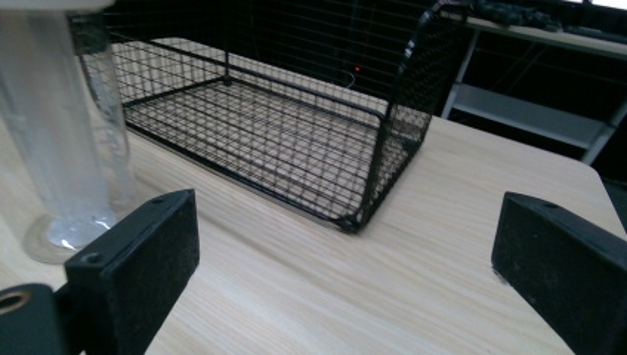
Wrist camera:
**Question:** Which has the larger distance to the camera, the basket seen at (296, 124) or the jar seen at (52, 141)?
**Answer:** basket

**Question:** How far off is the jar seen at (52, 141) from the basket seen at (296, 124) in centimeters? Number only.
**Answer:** 27.6

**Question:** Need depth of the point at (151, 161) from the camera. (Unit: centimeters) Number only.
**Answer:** 30.5

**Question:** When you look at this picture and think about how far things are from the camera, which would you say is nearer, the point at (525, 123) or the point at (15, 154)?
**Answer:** point at (15, 154)

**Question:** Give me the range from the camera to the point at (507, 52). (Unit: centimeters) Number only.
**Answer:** 171.6

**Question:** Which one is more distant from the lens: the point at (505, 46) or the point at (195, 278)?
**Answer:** point at (505, 46)

